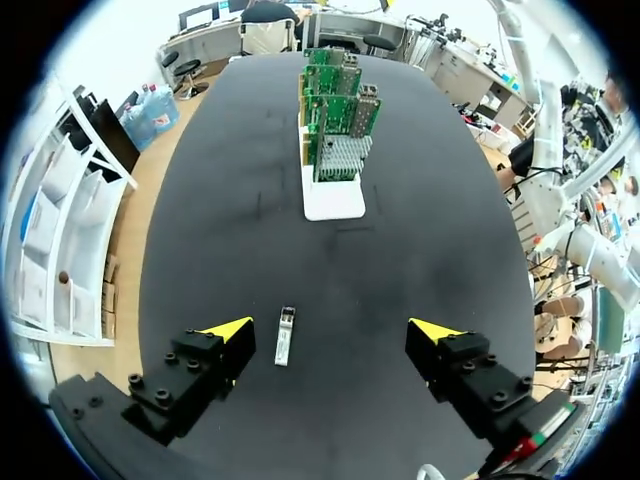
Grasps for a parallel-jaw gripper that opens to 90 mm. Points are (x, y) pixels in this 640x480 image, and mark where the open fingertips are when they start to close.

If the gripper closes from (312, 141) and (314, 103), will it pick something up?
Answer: Yes

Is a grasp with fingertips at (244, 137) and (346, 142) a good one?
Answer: No

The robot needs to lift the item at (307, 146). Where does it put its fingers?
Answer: [[292, 105], [391, 121]]

